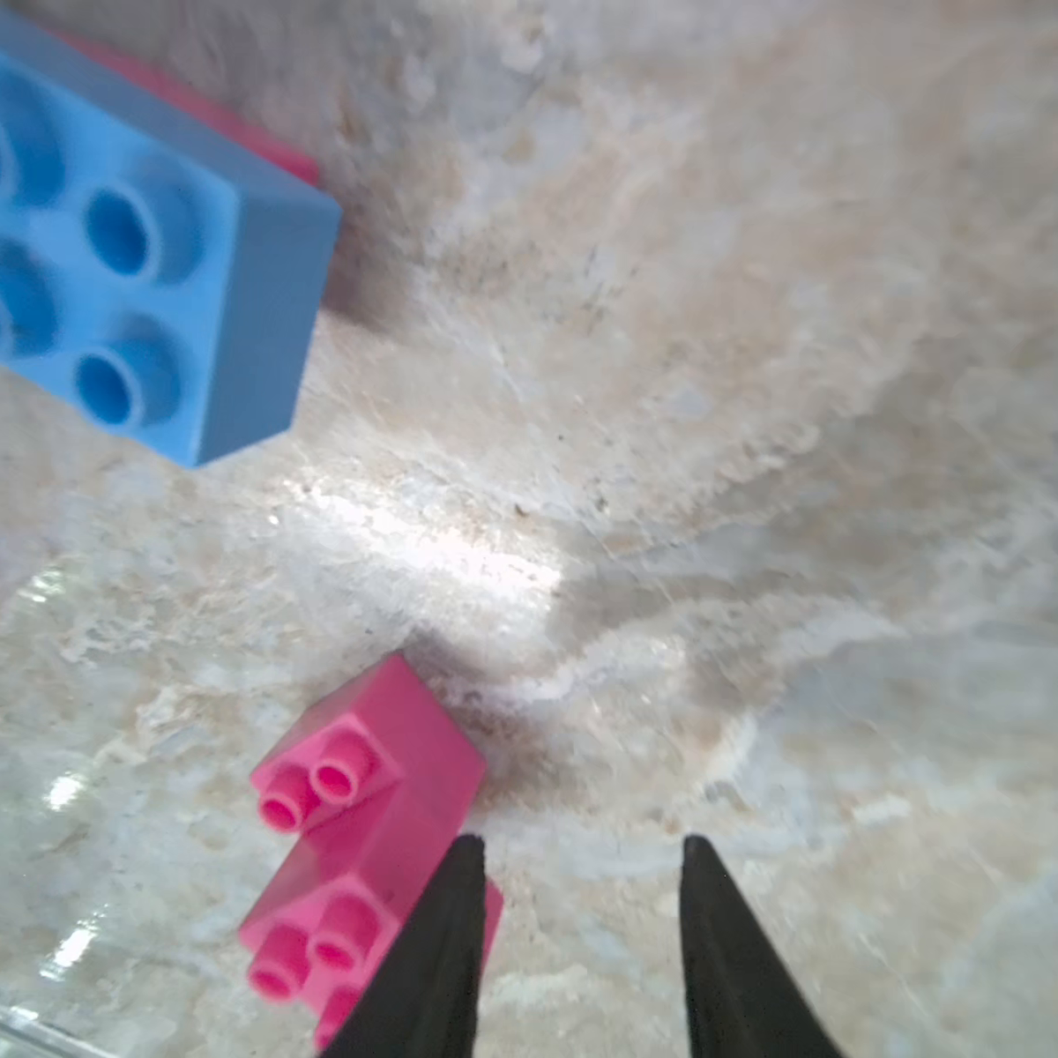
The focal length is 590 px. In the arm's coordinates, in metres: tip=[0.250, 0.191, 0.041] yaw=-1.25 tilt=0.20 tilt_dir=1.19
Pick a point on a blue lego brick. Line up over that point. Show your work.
Blue lego brick: pixel (115, 255)
Spot straight below the gripper: (619, 741)
Offset right in the picture ≈ -0.049 m
Offset up in the picture ≈ 0.084 m
Picture right, in the arm's axes = (cos(yaw), sin(yaw)) = (cos(-1.25), sin(-1.25)) = (0.315, -0.949)
Picture up, in the arm's axes = (-sin(yaw), cos(yaw)) = (0.949, 0.315)
Move = offset right × picture right + offset up × picture up = -0.049 × (0.315, -0.949) + 0.084 × (0.949, 0.315) = (0.064, 0.073) m
New position = tip + move = (0.250, 0.191) + (0.064, 0.073) = (0.314, 0.264) m
Distance to move = √(0.064² + 0.073²) = 0.097 m
Already lined up (within 0.02 m)? 0.097 ≥ 0.02, so no
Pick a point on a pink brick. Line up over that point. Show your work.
Pink brick: pixel (379, 736)
Spot straight below the gripper: (619, 741)
Offset right in the picture ≈ -0.042 m
Offset up in the picture ≈ 0.010 m
Picture right, in the arm's axes = (cos(yaw), sin(yaw)) = (cos(-1.25), sin(-1.25)) = (0.315, -0.949)
Picture up, in the arm's axes = (-sin(yaw), cos(yaw)) = (0.949, 0.315)
Move = offset right × picture right + offset up × picture up = -0.042 × (0.315, -0.949) + 0.010 × (0.949, 0.315) = (-0.004, 0.043) m
New position = tip + move = (0.250, 0.191) + (-0.004, 0.043) = (0.246, 0.234) m
Distance to move = √((-0.004)² + 0.043²) = 0.043 m
Already lined up (within 0.02 m)? 0.043 ≥ 0.02, so no
